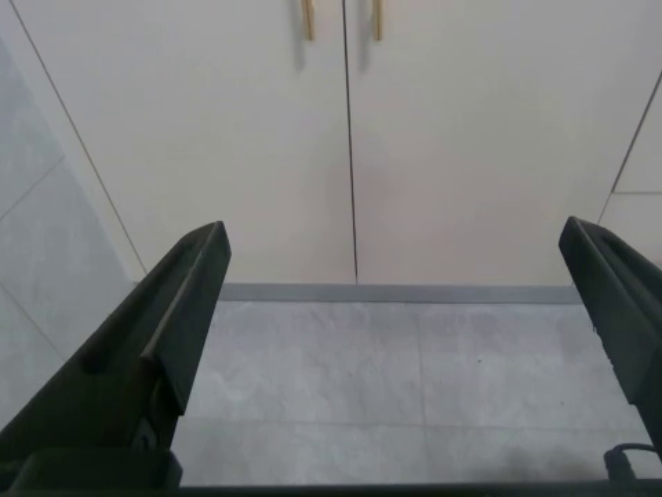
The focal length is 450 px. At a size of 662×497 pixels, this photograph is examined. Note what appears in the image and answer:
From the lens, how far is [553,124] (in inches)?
24.30

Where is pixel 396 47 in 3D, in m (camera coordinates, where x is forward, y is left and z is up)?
(0.564, -0.085, 0.256)

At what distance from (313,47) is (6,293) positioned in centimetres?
50.8

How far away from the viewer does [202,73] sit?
1.997 ft

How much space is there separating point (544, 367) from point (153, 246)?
2.580 ft

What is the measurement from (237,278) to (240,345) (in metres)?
0.15

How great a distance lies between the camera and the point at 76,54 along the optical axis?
602mm

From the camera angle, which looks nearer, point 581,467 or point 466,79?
point 466,79

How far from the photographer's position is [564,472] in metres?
0.71

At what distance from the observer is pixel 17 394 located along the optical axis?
616mm

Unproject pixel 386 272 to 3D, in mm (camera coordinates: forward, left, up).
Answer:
(863, -112, -47)

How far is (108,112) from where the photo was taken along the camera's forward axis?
2.153 feet

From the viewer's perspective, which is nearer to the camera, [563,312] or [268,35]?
[268,35]

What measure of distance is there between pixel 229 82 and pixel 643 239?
73.9 centimetres

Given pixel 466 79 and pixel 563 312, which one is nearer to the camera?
pixel 466 79

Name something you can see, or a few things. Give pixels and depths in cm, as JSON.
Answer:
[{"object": "double doors", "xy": [200, 111], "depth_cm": 64.7}, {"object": "floor", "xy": [407, 373], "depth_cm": 87.3}]

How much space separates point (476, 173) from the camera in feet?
2.25

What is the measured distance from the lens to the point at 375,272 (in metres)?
0.86
